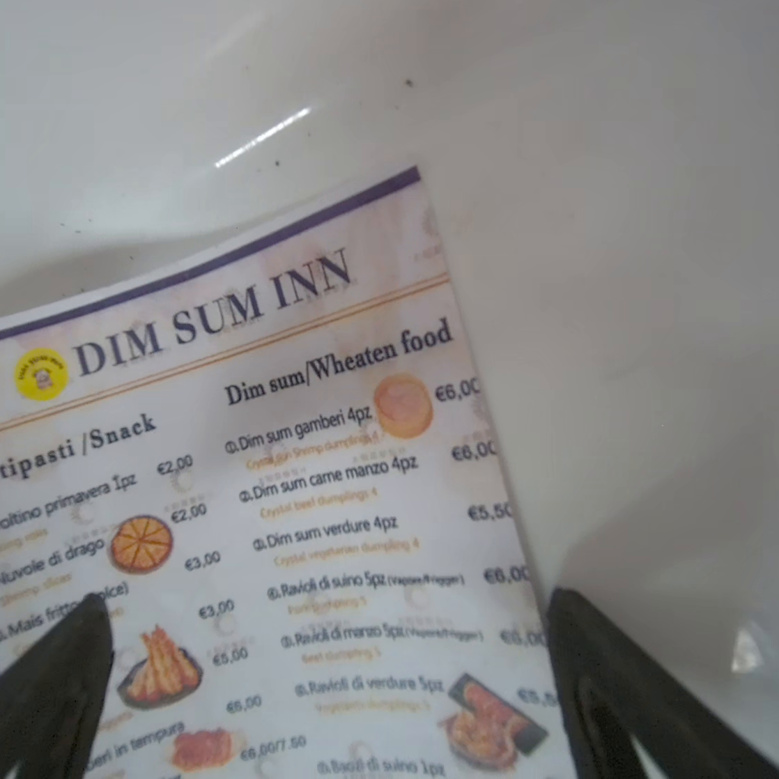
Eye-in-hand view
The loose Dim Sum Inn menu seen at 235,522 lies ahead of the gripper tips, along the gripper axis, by 28 millimetres.
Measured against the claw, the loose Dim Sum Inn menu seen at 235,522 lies left.
